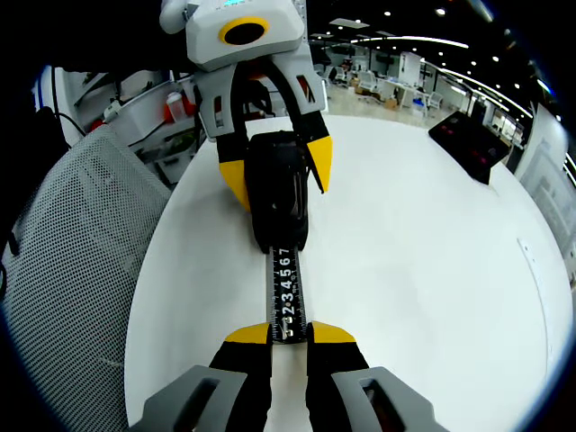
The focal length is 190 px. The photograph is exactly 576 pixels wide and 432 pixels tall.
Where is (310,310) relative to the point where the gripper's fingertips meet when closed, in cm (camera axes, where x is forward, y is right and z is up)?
(0.8, 1.2, 0.1)

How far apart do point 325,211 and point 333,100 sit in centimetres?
368.6

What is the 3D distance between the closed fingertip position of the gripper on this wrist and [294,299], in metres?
0.013

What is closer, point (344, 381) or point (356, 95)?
point (344, 381)

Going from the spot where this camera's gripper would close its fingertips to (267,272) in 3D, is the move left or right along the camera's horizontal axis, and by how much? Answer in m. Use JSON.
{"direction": "left", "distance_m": 0.022}

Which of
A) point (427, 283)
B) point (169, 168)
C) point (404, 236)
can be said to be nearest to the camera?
point (427, 283)

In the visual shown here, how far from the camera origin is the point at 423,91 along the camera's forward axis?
2.673m

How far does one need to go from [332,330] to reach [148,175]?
11.92 inches

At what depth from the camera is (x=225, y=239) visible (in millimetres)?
180

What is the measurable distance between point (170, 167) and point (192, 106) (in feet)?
1.905

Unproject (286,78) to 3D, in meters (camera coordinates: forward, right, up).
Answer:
(0.114, -0.003, 0.116)

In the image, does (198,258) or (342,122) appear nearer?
(198,258)

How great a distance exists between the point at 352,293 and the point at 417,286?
0.064 metres

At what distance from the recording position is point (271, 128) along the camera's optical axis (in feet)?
1.287

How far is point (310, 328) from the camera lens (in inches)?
3.92

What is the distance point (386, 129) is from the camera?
37.9cm

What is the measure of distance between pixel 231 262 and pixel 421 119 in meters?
4.189

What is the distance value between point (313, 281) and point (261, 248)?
0.176 ft

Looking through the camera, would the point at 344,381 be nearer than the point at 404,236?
Yes

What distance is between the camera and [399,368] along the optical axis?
0.096 meters

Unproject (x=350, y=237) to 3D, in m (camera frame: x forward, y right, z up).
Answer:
(0.177, 0.058, -0.008)

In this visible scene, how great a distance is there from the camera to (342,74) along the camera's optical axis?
3330 mm

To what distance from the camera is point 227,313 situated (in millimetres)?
133

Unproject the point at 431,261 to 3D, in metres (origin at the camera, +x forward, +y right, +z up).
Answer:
(0.153, 0.144, -0.033)

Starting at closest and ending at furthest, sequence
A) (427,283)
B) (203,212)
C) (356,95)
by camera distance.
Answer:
(427,283) → (203,212) → (356,95)

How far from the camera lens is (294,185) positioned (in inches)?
5.24

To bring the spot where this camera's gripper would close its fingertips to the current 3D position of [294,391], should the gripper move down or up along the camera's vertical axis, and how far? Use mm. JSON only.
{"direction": "down", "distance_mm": 48}
